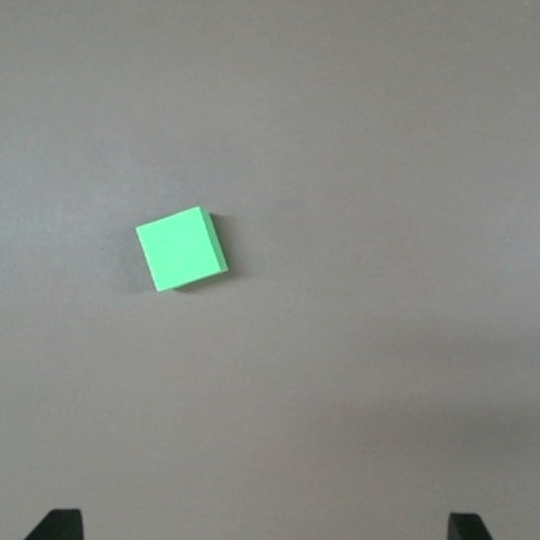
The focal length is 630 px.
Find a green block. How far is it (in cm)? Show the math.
Position in the image: (182, 251)
Opposite edges: (146, 260), (216, 237)
Span in pixels = sqrt((216 - 146)^2 + (260 - 237)^2) = 74 px
Physical span ≈ 6.6 cm
Depth = focal length * physical span / span in pixels = 630 * 6.6 / 74 = 56.2 cm
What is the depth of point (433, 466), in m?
0.631
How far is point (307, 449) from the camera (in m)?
0.628
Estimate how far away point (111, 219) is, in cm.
61.0
